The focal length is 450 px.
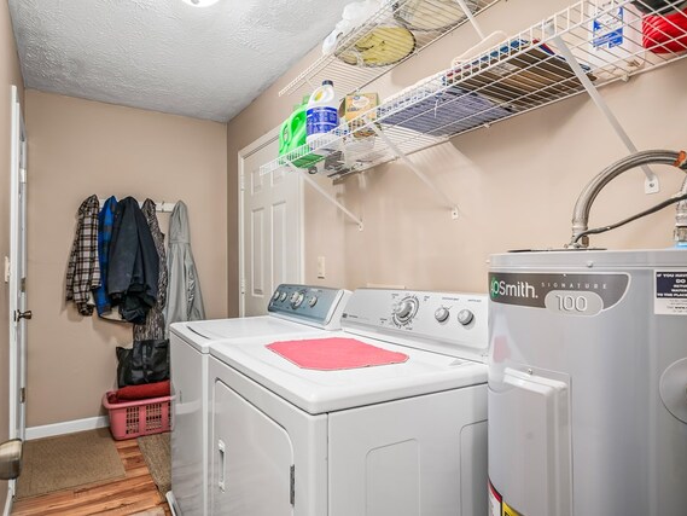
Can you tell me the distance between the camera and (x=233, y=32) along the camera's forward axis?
7.39 ft

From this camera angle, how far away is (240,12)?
82.0 inches

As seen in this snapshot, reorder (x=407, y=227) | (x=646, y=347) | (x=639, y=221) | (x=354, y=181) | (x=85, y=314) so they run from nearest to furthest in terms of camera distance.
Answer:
(x=646, y=347) < (x=639, y=221) < (x=407, y=227) < (x=354, y=181) < (x=85, y=314)

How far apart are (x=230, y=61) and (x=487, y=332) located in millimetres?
2207

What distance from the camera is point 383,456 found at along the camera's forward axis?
2.96 ft

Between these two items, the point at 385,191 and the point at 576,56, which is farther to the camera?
the point at 385,191

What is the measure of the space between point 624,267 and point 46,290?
3419 mm

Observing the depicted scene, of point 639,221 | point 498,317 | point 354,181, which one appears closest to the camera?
point 498,317

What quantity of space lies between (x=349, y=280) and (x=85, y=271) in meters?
1.99

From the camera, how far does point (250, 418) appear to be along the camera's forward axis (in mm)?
1090

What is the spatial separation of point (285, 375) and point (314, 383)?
0.10 m

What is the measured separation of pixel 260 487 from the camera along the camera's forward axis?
104cm

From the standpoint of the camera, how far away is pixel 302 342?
1393 millimetres

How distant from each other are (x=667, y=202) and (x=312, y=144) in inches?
49.2

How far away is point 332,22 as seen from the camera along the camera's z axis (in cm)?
218

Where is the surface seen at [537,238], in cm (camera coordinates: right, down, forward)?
(56, -6, 131)

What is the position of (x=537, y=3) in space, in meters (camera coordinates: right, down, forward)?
(0.56, -0.73, 1.29)

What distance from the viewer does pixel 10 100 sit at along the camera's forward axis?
2016 mm

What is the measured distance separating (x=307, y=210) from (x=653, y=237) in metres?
1.74

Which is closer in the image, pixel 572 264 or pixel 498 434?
pixel 572 264

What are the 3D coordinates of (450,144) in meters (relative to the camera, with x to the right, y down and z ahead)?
(0.38, -0.41, 1.60)

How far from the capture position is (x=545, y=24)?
0.80 meters
